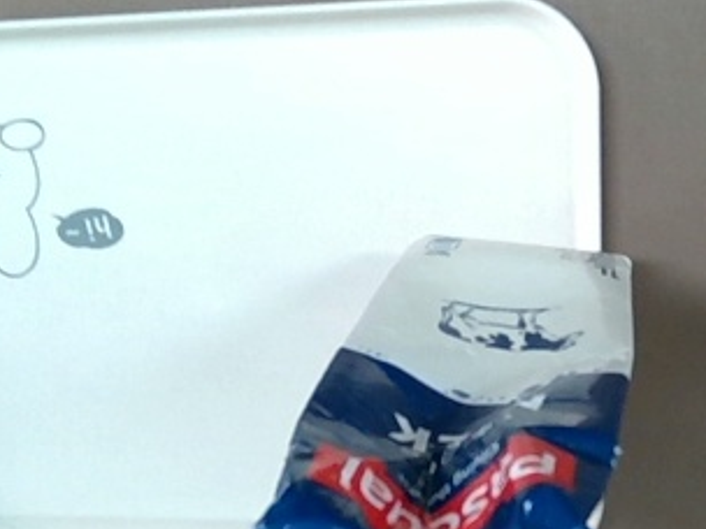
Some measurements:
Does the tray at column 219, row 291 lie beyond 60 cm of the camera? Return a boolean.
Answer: False
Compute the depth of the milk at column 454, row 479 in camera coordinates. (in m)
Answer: 0.134 m.
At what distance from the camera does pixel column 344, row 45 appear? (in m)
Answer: Its depth is about 0.349 m.
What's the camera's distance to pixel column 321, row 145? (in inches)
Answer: It's about 14.1 in away.
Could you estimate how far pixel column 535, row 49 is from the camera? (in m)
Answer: It's 0.323 m away.
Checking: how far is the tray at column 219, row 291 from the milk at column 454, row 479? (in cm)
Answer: 25.6 cm
